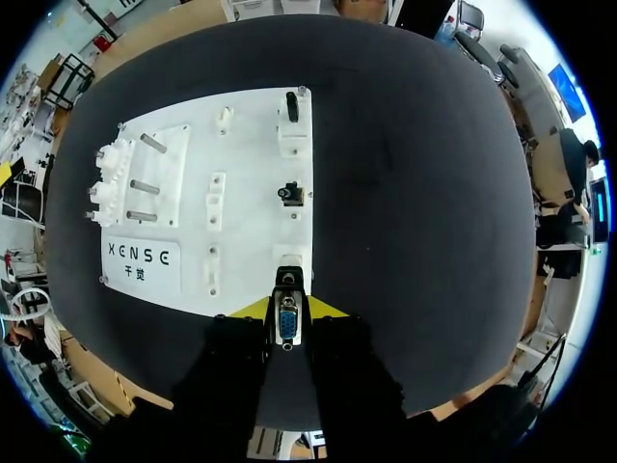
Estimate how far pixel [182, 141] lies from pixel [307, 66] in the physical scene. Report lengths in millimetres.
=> 183 mm.
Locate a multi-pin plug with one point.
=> [287, 324]
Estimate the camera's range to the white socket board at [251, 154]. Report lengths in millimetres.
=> 193 mm.
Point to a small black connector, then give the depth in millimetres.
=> [289, 193], 161 mm
